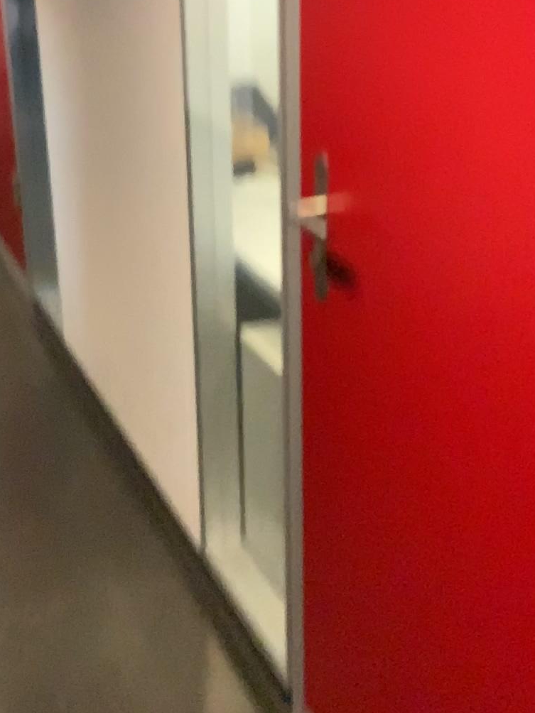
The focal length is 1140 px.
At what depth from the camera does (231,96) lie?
221 centimetres

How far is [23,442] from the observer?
307 cm

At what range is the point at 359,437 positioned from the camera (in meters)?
1.75

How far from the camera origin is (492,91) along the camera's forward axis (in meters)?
1.23

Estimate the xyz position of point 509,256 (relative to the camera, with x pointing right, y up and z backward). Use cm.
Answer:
(27, 11, -128)

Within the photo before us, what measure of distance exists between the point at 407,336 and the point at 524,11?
0.51m

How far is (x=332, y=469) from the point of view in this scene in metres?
1.87

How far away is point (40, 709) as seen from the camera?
220 centimetres

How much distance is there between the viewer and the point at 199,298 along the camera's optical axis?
2348 millimetres

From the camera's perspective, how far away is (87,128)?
9.10 feet

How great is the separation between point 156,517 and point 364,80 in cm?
151

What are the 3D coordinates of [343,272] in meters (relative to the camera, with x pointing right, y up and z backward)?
(0.11, 0.12, -1.69)

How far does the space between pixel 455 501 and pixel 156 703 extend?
948mm

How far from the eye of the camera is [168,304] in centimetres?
248

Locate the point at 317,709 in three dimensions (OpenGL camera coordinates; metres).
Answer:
(0.09, -0.62, -2.10)
